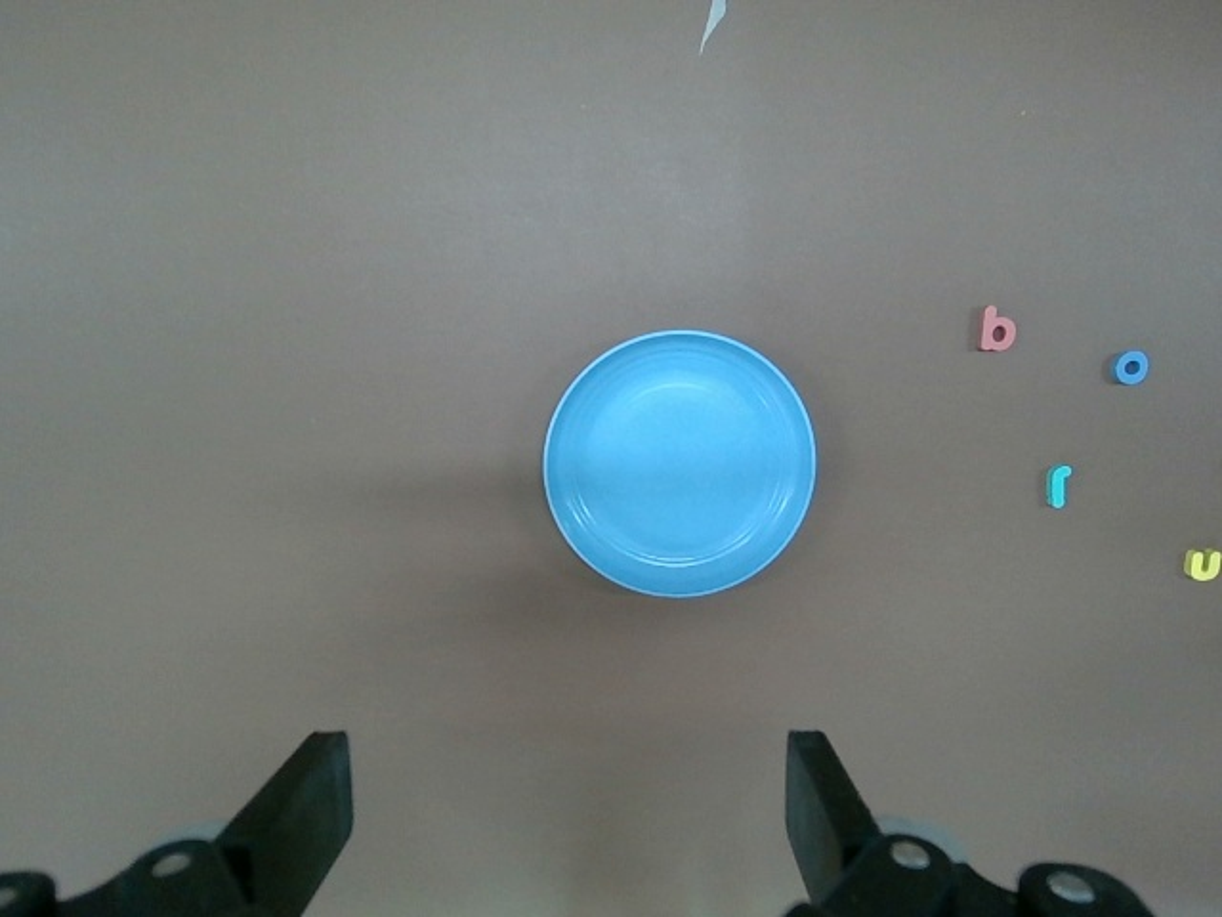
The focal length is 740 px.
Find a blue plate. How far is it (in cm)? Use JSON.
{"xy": [680, 438], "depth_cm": 54.9}
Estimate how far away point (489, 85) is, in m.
0.504
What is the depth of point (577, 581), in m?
0.577
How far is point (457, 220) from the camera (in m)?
0.522
